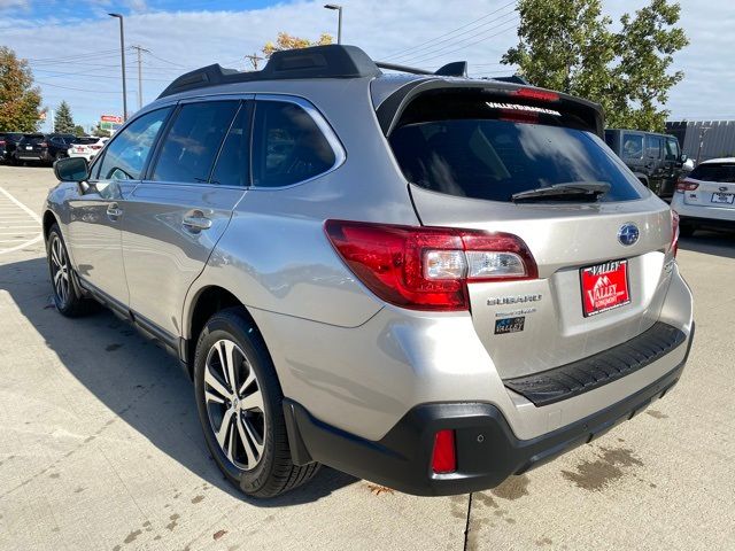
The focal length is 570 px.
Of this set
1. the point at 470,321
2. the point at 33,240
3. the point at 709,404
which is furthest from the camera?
the point at 33,240

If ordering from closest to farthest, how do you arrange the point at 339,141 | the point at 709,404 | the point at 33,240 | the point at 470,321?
1. the point at 470,321
2. the point at 339,141
3. the point at 709,404
4. the point at 33,240

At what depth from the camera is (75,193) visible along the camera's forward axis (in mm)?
4219

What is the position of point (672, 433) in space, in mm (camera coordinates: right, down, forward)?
(1650, 855, 3062)

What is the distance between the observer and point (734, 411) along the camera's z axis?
3332 millimetres

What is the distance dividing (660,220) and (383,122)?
4.32 feet

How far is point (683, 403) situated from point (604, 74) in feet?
54.9

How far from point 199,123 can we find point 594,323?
2.17m

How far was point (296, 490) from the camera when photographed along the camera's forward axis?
2.51 metres

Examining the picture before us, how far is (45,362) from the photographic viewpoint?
12.6ft

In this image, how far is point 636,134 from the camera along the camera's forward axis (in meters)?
13.2

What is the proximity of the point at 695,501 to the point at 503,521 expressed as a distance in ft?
2.91

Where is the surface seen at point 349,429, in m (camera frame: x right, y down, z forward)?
(-0.06, 0.52, 1.91)

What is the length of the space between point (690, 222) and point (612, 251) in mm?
8971

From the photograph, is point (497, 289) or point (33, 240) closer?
point (497, 289)

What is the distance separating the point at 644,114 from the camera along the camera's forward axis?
60.4 ft

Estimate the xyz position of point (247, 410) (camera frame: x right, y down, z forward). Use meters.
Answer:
(-0.50, 0.56, 2.37)

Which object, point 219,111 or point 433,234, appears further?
point 219,111

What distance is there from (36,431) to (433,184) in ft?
8.18

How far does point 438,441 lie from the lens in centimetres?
174

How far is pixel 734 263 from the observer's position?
26.6 feet

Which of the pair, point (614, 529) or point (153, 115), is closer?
point (614, 529)

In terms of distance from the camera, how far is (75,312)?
15.4ft
